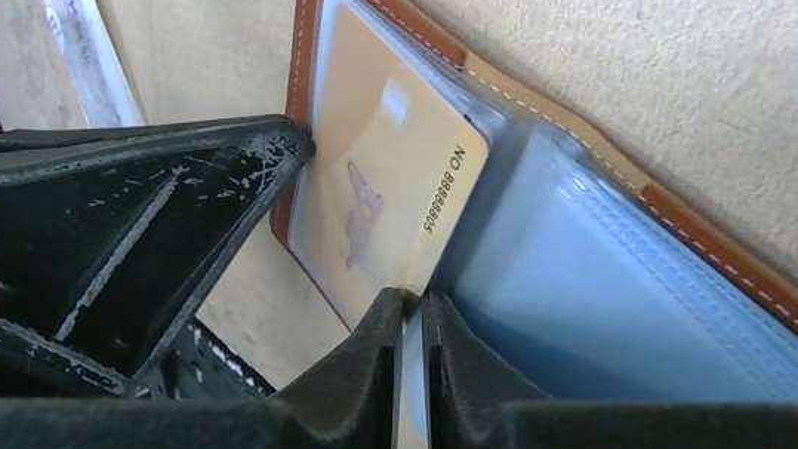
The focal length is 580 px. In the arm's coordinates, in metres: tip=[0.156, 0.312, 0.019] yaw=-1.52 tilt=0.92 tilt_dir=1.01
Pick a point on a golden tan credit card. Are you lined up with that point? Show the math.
Golden tan credit card: pixel (382, 193)
Where the gripper would land if it went straight down: (438, 288)
Offset right in the image ~ -0.009 m
Offset up in the image ~ 0.026 m
Image right, in the arm's axes = (cos(yaw), sin(yaw)) = (cos(-1.52), sin(-1.52)) = (0.051, -0.999)
Image up, in the arm's axes = (-sin(yaw), cos(yaw)) = (0.999, 0.051)
Move = offset right * image right + offset up * image up = -0.009 * (0.051, -0.999) + 0.026 * (0.999, 0.051) = (0.026, 0.010) m
Goal = tip + move = (0.156, 0.312) + (0.026, 0.010) = (0.182, 0.322) m
Distance to move = sqrt(0.026**2 + 0.010**2) = 0.028 m
Lined up (within 0.02 m)? 0.028 >= 0.02, so no
